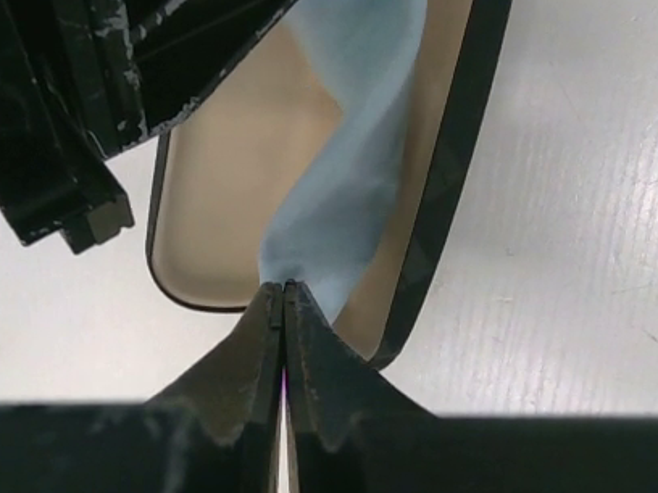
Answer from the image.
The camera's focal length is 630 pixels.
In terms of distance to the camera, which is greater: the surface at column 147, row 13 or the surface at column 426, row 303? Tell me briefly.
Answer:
The surface at column 426, row 303, it's more distant.
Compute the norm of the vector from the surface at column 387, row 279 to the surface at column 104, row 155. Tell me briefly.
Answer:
roughly 93 mm
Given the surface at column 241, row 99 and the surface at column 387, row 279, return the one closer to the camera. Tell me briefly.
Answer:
The surface at column 387, row 279 is closest.
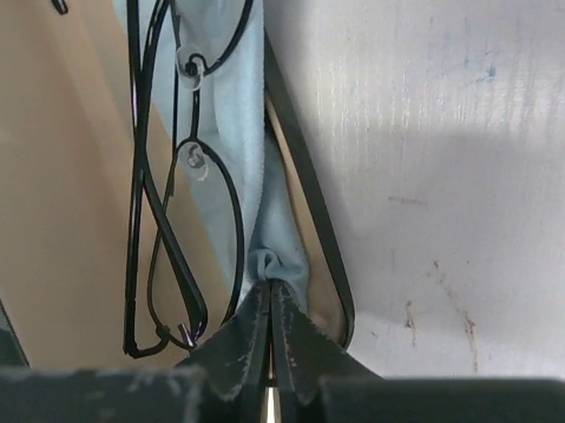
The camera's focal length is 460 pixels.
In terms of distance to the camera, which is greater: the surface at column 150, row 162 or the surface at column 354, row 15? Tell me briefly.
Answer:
The surface at column 150, row 162, it's more distant.
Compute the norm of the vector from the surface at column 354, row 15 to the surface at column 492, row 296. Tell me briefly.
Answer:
roughly 82 mm
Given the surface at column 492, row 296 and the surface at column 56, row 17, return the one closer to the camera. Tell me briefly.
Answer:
The surface at column 492, row 296 is closest.
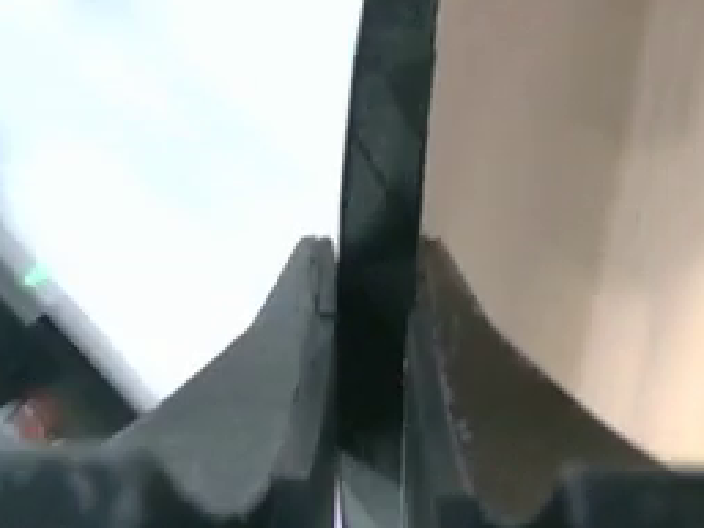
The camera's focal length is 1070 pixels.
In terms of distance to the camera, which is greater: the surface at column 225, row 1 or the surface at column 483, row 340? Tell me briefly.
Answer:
The surface at column 225, row 1, it's more distant.
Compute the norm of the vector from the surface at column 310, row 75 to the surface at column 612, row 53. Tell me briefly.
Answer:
roughly 100 mm
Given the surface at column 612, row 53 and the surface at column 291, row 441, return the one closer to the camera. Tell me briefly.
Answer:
The surface at column 291, row 441 is closest.
